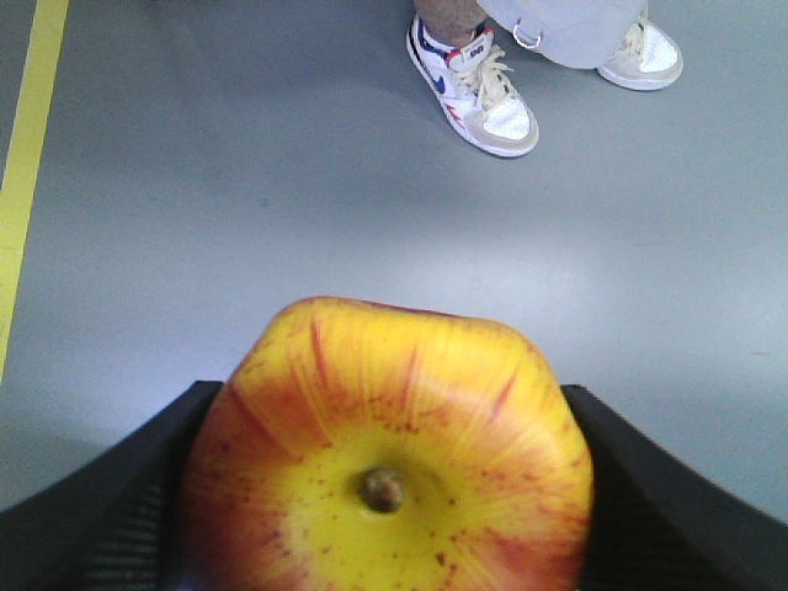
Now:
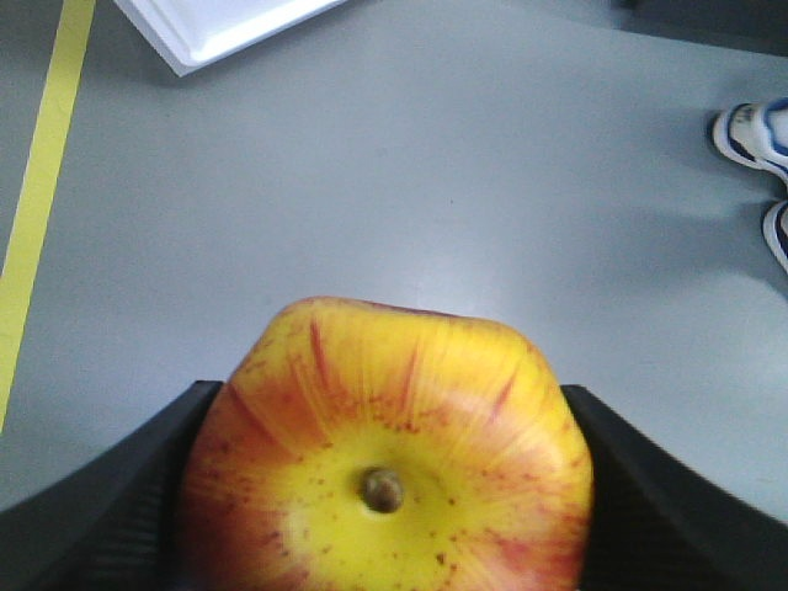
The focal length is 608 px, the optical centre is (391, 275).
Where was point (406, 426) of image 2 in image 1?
moved
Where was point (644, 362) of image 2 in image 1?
[633, 246]
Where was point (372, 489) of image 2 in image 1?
moved
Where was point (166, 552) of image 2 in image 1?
on the gripper
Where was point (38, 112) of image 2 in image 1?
[34, 29]
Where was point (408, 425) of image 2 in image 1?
moved
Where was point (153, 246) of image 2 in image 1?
[151, 154]
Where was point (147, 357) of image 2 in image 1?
[150, 260]
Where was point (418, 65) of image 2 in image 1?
out of view
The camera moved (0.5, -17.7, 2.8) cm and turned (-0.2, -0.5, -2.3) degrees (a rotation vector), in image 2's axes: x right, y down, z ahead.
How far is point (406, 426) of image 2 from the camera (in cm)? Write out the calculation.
In image 1: it moved, so can't triangulate
Depth ≈ 9.6 cm
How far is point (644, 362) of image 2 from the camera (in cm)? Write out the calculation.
In image 1: (633, 246)
Lens distortion: small
With the camera's turn undone = (633, 246) rotated by (0.2, 0.5, 2.3) degrees = (640, 254)
Parallax in y = 254 − 362 = -108 px
Pixels from centre = 254 − 275 = -21 px
Depth = (focal length × move down − pixels from centre × move ahead) ÷ parallax = (608 × (-17.7) − (-21) × 2.8) ÷ (-108) = (-10761.6 − (-58.8)) ÷ (-108) = -10702.8 ÷ (-108) = 99.1 cm
